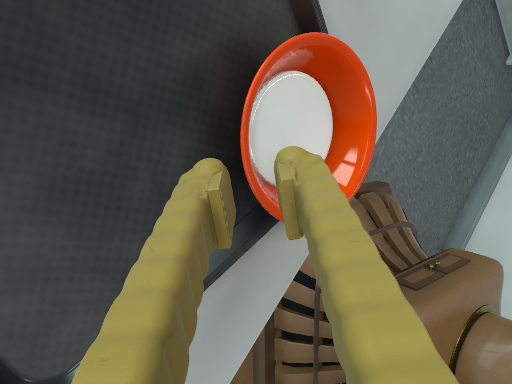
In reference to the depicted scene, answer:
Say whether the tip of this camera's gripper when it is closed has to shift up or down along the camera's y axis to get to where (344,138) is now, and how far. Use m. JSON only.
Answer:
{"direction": "up", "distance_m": 0.049}

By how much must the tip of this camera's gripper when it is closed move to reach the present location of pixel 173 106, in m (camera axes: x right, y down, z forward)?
(-0.059, -0.061, 0.069)

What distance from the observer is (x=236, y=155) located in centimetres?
34.5

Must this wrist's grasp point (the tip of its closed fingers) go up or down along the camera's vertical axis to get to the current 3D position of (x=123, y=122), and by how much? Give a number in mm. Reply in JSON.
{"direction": "up", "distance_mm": 46}

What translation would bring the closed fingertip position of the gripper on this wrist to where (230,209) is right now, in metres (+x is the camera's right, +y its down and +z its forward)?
(-0.013, 0.010, -0.005)

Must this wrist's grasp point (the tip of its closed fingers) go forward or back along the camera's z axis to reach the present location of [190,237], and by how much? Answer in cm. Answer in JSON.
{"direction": "back", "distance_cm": 7.5}

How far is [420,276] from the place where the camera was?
0.816 meters

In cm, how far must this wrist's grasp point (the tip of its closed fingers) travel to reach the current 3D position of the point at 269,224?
13.1

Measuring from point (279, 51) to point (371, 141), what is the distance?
0.133 metres

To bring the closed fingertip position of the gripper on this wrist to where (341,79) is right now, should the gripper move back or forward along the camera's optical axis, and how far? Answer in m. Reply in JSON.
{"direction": "forward", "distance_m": 0.131}

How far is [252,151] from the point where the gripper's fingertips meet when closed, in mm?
104

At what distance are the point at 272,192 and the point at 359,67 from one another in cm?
12.9

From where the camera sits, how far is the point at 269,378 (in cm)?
104.0

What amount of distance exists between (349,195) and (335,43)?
130 mm

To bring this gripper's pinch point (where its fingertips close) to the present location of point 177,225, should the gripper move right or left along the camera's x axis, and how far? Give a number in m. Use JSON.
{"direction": "left", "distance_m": 0.030}

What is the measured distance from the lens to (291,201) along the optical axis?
19.9 centimetres

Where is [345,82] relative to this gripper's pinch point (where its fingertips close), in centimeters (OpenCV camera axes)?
(7.9, -9.5, 13.2)

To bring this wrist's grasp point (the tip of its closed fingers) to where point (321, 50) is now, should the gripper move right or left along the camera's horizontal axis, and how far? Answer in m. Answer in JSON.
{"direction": "right", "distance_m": 0.053}

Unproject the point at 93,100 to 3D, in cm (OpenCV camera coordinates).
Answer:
(-10.4, -5.9, 26.8)

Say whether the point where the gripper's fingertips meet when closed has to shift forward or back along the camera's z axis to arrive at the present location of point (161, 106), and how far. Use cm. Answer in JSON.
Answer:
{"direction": "forward", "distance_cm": 6.3}
